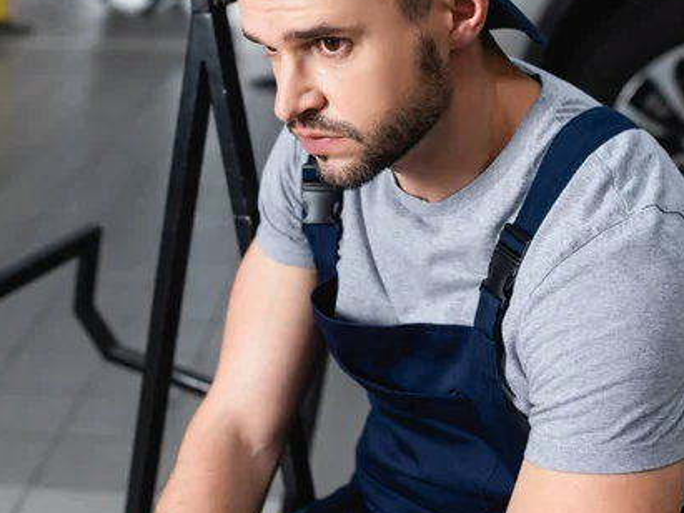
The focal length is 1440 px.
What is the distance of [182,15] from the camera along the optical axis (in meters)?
8.34

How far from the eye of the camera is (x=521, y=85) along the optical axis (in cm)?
165

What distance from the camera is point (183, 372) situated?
235 cm

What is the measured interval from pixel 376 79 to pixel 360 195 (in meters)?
0.27

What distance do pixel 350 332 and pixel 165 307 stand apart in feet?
1.45

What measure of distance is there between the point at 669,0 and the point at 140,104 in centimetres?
298

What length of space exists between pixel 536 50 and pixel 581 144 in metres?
2.33

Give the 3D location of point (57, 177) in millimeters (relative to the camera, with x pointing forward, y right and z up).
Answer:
(5373, -1066, 296)

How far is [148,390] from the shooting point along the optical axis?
211cm

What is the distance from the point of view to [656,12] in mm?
3980

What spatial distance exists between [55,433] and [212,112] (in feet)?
5.48

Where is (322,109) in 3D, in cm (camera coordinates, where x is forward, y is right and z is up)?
(155, -2, 16)

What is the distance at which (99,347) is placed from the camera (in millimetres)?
2589

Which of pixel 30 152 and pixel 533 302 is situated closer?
pixel 533 302

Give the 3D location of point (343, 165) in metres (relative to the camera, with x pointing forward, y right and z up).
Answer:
(1.57, 0.00, 0.10)

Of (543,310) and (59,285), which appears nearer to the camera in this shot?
(543,310)

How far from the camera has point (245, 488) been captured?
1.88 meters

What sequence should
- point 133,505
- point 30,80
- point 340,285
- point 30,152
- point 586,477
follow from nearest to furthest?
1. point 586,477
2. point 340,285
3. point 133,505
4. point 30,152
5. point 30,80

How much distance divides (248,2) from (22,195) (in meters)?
3.79

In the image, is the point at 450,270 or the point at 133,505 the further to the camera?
the point at 133,505

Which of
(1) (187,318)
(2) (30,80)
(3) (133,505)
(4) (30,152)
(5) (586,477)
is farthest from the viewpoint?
(2) (30,80)

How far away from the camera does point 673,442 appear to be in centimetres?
146

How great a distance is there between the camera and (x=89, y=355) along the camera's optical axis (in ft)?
12.9
